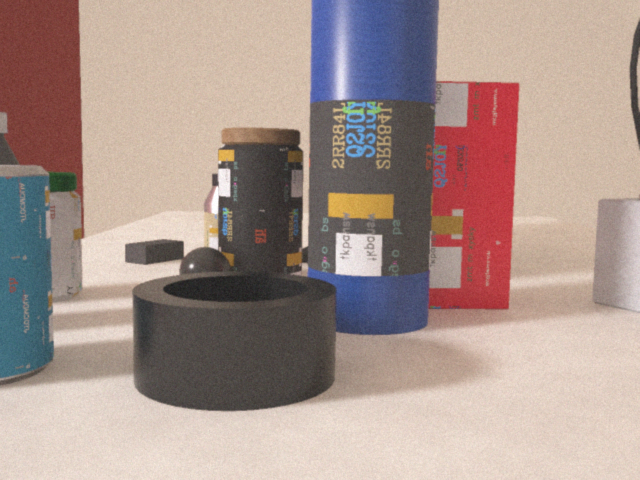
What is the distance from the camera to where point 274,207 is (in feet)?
2.044

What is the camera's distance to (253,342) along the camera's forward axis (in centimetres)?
31.5

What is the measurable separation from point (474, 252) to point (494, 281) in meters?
0.029

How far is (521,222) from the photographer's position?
138.0cm

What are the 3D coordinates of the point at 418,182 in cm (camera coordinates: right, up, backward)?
(6.6, 3.8, -46.0)

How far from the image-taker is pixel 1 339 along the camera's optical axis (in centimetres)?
34.2

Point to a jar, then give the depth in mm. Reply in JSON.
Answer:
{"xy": [261, 199], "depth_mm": 619}

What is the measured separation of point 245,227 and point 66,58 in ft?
17.384

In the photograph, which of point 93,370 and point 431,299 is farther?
point 431,299

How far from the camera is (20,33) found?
15.877 ft

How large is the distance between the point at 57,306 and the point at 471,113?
35.3cm

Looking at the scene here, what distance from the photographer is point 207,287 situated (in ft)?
1.301

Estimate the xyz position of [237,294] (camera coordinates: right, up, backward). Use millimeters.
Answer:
(-48, -32, -403)

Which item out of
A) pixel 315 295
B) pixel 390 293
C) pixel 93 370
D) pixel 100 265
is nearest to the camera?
pixel 315 295

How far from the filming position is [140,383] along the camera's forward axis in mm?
338

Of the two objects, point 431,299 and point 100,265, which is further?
point 100,265

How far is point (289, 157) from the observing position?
62.6 centimetres

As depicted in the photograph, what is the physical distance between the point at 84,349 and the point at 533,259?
0.589 metres
